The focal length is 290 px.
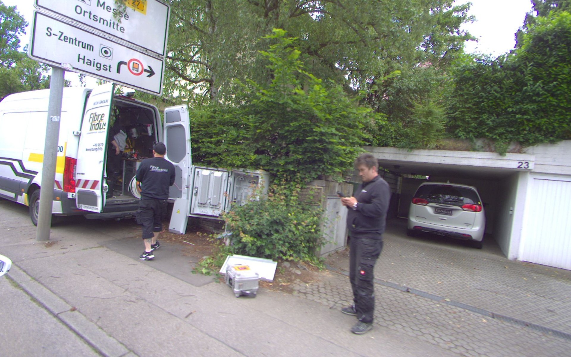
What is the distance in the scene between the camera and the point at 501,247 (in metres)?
8.81

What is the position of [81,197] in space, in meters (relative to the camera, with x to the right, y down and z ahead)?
(-3.44, 0.18, 4.92)

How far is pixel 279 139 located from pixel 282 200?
1235mm

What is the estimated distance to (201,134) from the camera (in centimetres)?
616

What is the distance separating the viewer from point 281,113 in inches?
198

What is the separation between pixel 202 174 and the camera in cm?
553

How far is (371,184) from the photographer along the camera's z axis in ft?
10.2

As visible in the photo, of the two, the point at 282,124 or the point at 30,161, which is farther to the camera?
the point at 30,161

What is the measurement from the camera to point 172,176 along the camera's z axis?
4.47m

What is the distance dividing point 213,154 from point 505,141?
275 inches

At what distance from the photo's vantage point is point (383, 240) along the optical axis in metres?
3.08

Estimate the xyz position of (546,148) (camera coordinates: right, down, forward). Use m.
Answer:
(6.24, -0.87, 7.04)

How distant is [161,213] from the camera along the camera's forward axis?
4.46 meters

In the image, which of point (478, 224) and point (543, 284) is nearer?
point (543, 284)

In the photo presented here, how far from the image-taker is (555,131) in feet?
22.8

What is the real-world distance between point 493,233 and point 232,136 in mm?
11210

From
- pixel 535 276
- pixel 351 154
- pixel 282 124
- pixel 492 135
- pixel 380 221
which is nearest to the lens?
pixel 380 221

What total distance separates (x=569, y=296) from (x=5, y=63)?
4456 cm

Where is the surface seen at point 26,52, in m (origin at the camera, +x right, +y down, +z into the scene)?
(-3.72, -1.84, 4.18)

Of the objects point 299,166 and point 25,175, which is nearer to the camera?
point 299,166

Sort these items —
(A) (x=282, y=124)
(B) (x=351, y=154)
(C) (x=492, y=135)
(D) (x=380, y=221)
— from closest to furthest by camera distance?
1. (D) (x=380, y=221)
2. (A) (x=282, y=124)
3. (B) (x=351, y=154)
4. (C) (x=492, y=135)

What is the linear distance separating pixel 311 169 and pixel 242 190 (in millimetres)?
1520

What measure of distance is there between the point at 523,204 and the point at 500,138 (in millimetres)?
1657
